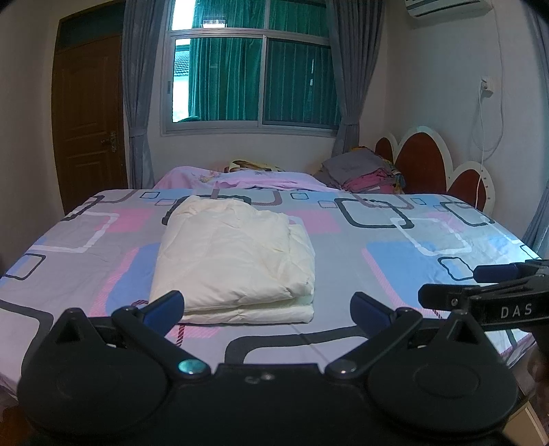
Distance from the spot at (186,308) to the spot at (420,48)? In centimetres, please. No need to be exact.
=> They're about 252 centimetres apart.
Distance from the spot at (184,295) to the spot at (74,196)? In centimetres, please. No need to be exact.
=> They're about 271 centimetres apart.
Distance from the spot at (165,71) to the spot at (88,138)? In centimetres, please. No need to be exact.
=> They're about 99 centimetres apart.
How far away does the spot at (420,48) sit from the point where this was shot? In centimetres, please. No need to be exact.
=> Roughly 149 centimetres.
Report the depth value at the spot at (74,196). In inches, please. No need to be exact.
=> I'd estimate 85 inches.
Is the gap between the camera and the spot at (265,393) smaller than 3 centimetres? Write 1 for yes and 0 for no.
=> 0
